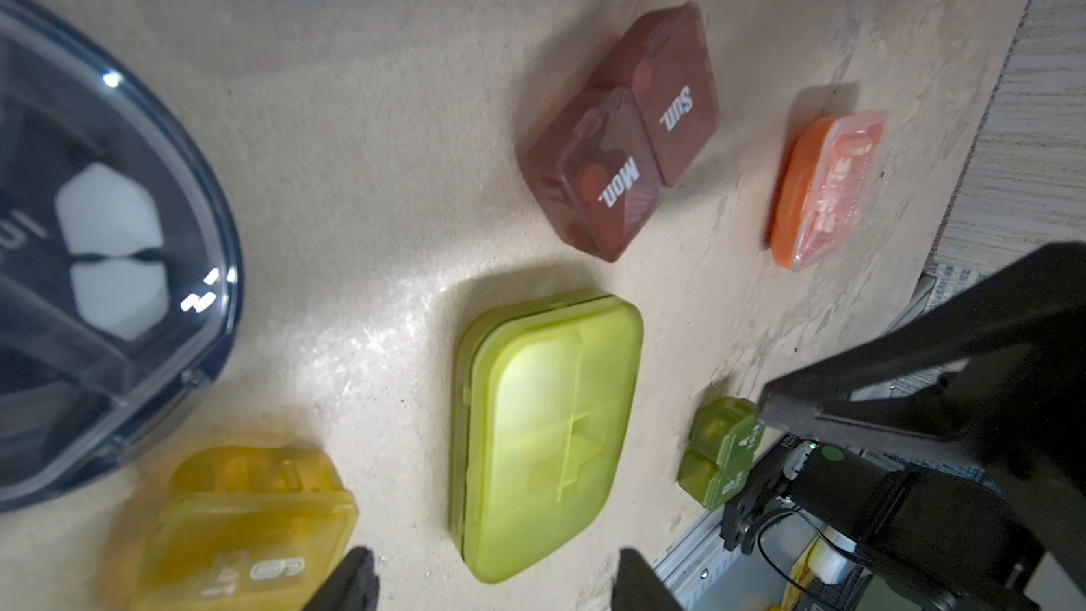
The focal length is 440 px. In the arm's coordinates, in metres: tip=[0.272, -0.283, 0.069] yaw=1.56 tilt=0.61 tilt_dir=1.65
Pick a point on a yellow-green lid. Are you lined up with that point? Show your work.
Yellow-green lid: at (547, 359)
Where the gripper would land, going straight down: (407, 446)
Offset right in the picture ≈ 0.041 m
Offset up in the picture ≈ 0.022 m
Picture right, in the arm's axes = (cos(yaw), sin(yaw)) = (cos(1.56), sin(1.56)) = (0.011, 1.000)
Picture up, in the arm's axes = (-sin(yaw), cos(yaw)) = (-1.000, 0.011)
Move = offset right · picture right + offset up · picture up = 0.041 · (0.011, 1.000) + 0.022 · (-1.000, 0.011) = (-0.022, 0.041) m
Target = tip + move = (0.272, -0.283) + (-0.022, 0.041) = (0.250, -0.242) m
Length of the move = √((-0.022)² + 0.041²) = 0.047 m
Lined up (within 0.02 m)? 0.047 ≥ 0.02, so no
